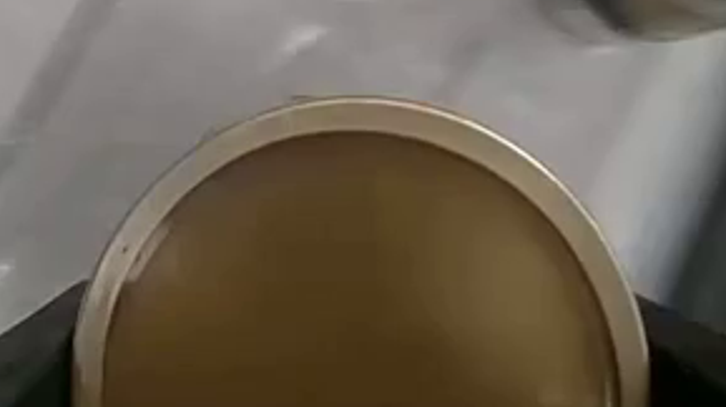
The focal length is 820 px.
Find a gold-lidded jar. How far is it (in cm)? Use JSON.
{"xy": [360, 383], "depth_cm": 8.1}
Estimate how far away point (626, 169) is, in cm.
27.0
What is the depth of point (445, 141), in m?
0.082
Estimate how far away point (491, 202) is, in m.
0.082
